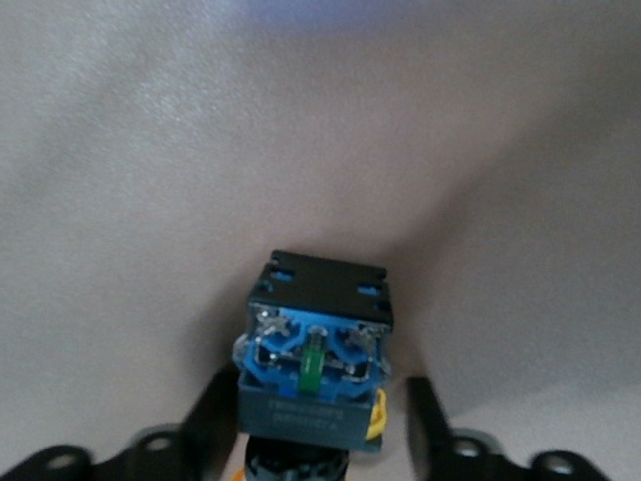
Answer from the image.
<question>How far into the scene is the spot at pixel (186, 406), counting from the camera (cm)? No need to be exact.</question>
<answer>It's 16 cm away.</answer>
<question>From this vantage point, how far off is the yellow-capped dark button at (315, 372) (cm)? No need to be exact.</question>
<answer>Its depth is about 12 cm.</answer>
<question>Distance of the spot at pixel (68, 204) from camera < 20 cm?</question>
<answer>yes</answer>
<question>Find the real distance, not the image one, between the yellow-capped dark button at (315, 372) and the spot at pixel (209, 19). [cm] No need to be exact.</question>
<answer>9 cm or so.</answer>
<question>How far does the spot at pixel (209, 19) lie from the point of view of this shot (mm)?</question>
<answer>Roughly 116 mm.</answer>
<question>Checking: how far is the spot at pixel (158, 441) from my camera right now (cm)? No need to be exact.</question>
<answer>Roughly 12 cm.</answer>
